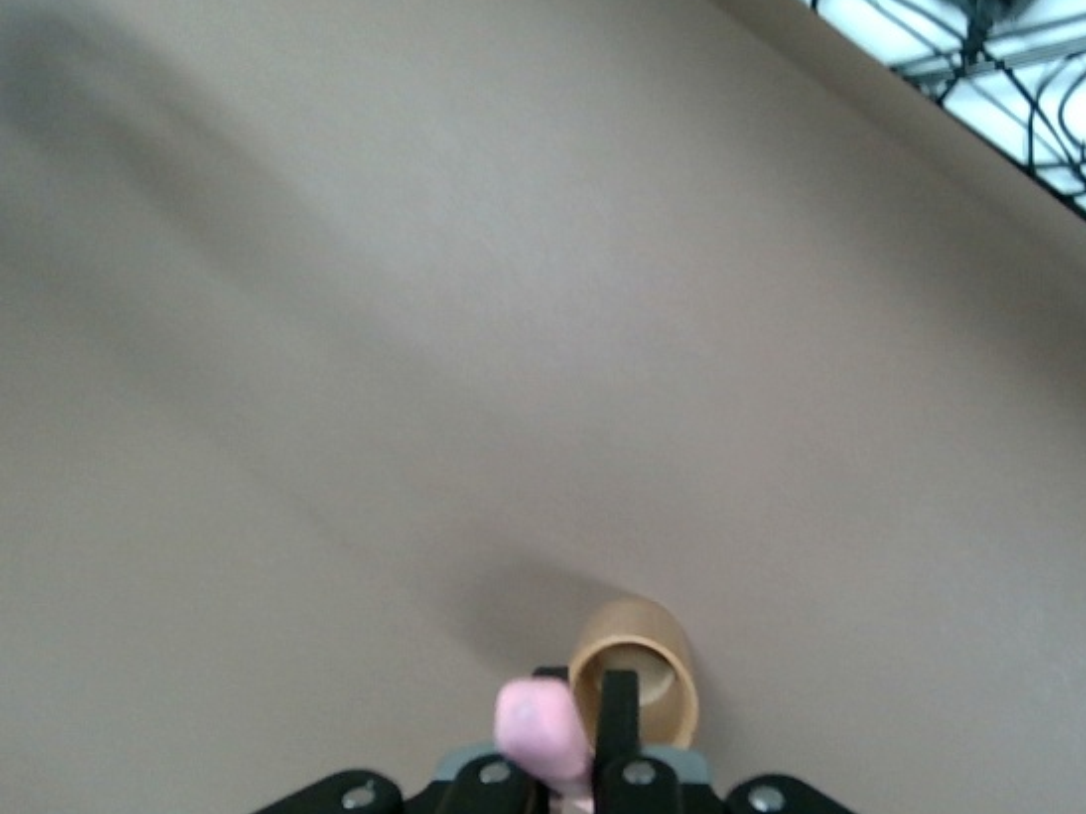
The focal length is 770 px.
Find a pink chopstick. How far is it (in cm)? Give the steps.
Position in the image: (541, 735)
Edges: (541, 781), (545, 678)
Size in pixels = sqrt((545 - 541)**2 + (781 - 678)**2) = 103 px
Actual size ~ 1.7 cm
Distance from the camera = focal length * actual size / size in pixels = 770 * 1.7 / 103 = 12.7 cm
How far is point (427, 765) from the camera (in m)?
0.56
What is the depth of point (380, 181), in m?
0.57
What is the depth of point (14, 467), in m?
0.57
